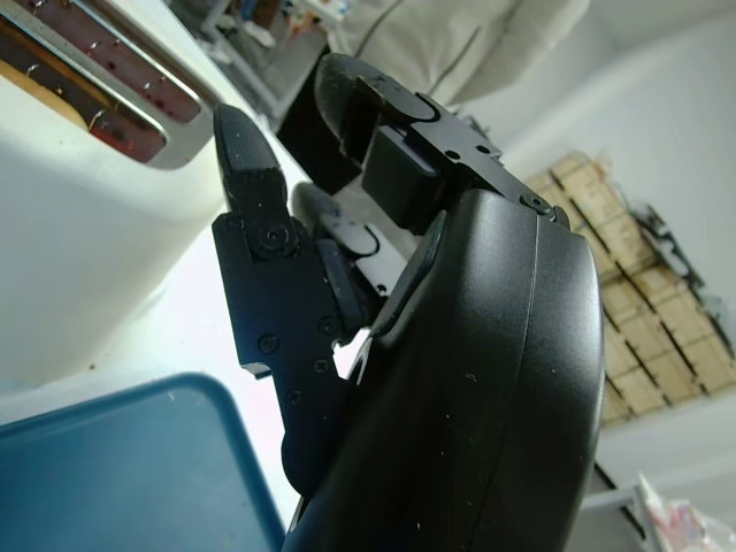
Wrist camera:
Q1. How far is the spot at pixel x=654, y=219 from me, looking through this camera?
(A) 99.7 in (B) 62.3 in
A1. A

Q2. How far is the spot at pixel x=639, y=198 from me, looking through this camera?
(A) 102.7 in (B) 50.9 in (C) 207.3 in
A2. A

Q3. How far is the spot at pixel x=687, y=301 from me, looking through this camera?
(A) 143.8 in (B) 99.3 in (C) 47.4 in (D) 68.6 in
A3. B

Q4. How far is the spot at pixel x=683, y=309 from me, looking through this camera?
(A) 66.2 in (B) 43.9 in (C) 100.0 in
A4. C

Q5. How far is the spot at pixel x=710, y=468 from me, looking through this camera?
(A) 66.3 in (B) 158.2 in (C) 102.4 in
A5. C

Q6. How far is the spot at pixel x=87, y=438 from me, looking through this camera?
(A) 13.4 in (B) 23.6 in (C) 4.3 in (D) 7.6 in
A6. D

